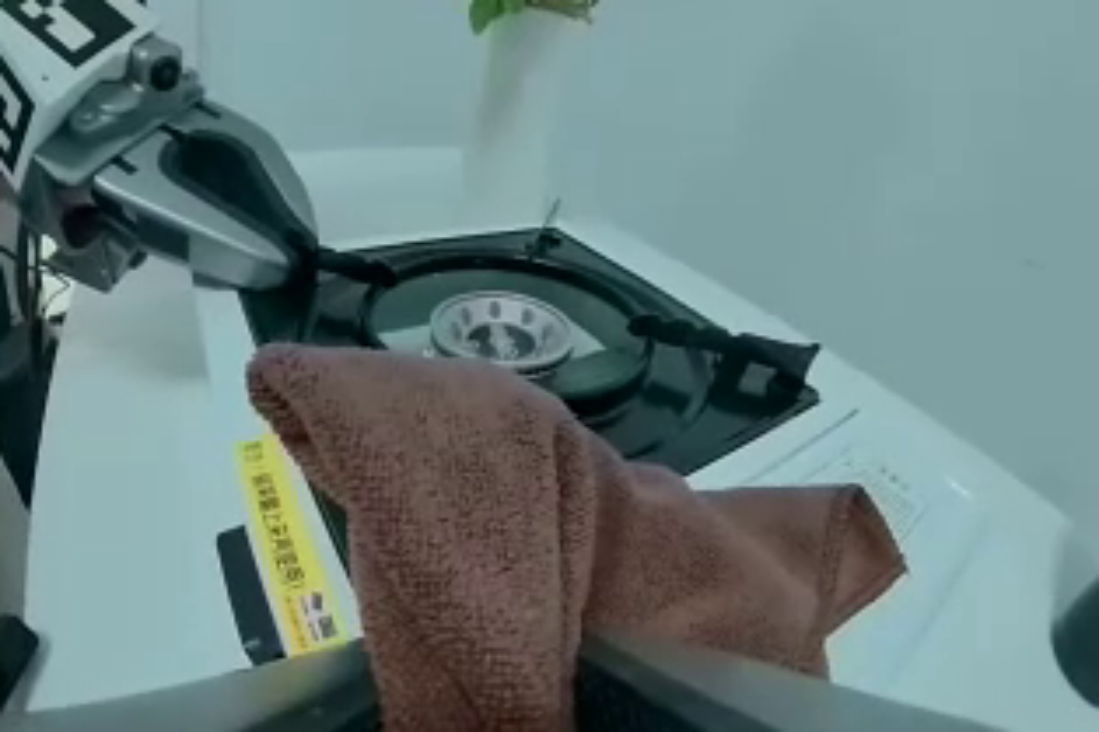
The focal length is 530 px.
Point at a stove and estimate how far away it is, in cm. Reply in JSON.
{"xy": [519, 334], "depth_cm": 25.1}
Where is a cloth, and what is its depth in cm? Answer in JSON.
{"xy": [481, 527], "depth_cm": 7.8}
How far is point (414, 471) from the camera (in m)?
0.081
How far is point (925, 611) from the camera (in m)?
0.223
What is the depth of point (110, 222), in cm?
21.9
